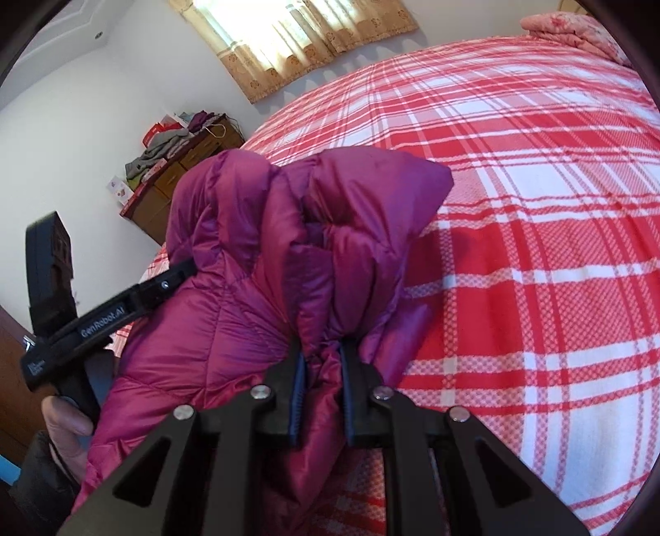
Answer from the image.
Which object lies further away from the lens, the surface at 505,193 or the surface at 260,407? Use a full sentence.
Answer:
Of the surface at 505,193 and the surface at 260,407, the more remote from the camera is the surface at 505,193.
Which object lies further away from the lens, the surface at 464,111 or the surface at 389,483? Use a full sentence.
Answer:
Of the surface at 464,111 and the surface at 389,483, the more remote from the camera is the surface at 464,111.
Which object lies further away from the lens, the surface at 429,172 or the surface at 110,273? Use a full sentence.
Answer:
Of the surface at 429,172 and the surface at 110,273, the more remote from the camera is the surface at 110,273.
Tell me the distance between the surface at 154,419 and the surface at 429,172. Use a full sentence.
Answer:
A straight line from the surface at 154,419 to the surface at 429,172 would be 19.2 centimetres long.
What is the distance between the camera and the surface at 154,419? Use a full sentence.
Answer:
The surface at 154,419 appears at a camera distance of 10.0 centimetres.
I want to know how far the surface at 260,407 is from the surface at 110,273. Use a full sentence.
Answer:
The 3D distance between the surface at 260,407 and the surface at 110,273 comes to 203.7 centimetres.
